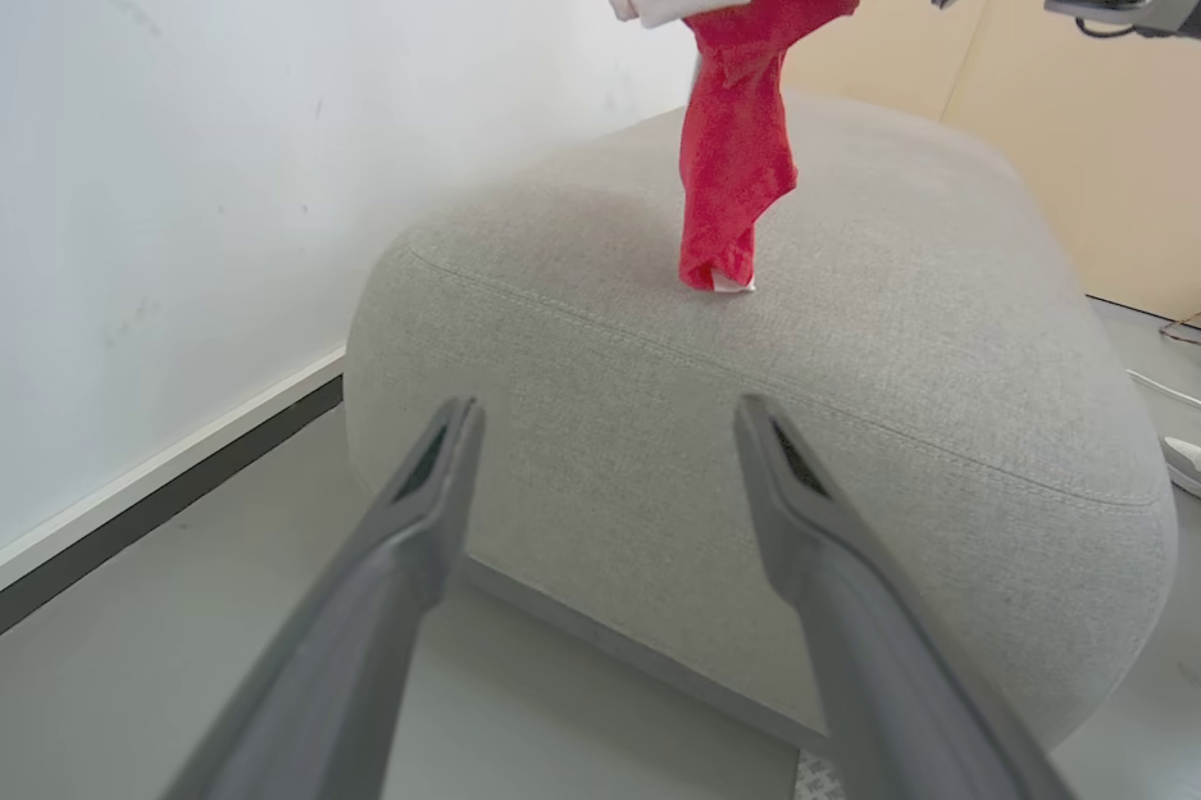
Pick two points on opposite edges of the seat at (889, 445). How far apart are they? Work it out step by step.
Real size ≈ 51.3 cm
Opposite edges: (423, 218), (1172, 583)
Size in pixels = √((1172 − 423)² + (583 − 218)²) = 833 px
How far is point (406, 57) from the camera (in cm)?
68.1
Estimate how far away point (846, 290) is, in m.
0.403
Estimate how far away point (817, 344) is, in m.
0.368
